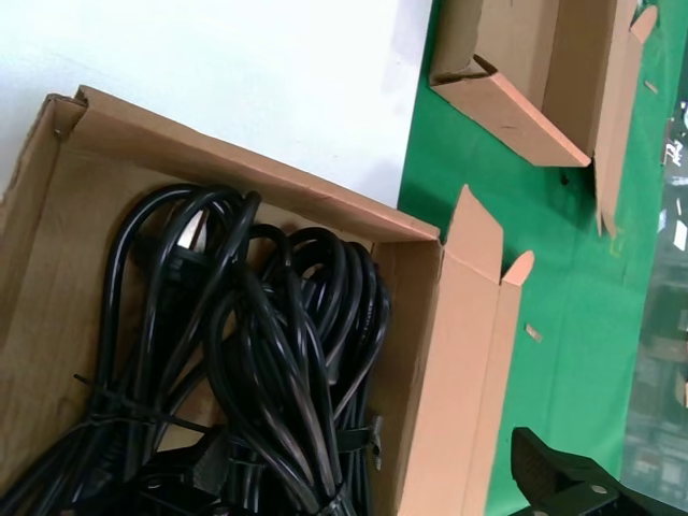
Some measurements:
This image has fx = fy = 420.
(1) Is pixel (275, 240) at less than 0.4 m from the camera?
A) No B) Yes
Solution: B)
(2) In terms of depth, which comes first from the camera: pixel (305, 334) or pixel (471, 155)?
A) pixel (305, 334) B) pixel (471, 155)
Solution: A)
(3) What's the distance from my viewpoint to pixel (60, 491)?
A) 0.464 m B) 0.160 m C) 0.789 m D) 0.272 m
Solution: B)
